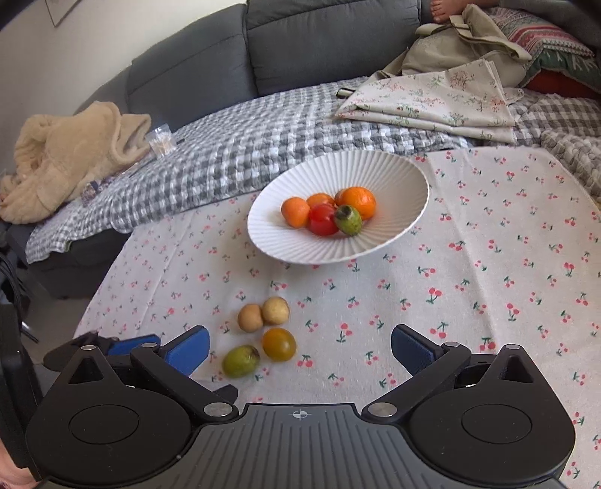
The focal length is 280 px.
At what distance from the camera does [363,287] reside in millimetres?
272

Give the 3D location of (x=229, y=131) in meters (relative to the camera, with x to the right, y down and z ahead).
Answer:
(-0.164, -0.296, 0.581)

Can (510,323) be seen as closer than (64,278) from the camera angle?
Yes

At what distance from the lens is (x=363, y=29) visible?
611 mm

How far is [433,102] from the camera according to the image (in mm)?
408

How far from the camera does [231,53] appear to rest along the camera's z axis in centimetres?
76.8

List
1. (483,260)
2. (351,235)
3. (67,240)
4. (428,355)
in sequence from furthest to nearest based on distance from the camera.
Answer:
(67,240)
(351,235)
(483,260)
(428,355)

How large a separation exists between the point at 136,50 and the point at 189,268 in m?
1.337

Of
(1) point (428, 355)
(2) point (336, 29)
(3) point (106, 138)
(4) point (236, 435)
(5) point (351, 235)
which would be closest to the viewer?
(4) point (236, 435)

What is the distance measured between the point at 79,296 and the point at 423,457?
5.174 ft

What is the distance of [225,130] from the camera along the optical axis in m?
0.604

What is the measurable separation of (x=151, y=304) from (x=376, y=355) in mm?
311

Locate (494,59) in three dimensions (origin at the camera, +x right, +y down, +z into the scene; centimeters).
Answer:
(38.3, -39.8, 34.6)

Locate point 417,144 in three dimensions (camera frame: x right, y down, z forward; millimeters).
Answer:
(175, -174, 371)

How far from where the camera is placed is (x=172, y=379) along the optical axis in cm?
6.7

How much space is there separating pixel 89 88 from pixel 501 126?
185.2cm

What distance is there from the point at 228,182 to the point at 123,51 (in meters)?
1.285

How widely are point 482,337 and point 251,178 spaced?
1.334 ft

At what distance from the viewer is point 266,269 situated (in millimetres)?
328

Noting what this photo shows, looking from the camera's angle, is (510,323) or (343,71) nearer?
(510,323)

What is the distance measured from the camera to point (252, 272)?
0.332m

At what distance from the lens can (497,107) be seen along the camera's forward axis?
0.331 metres
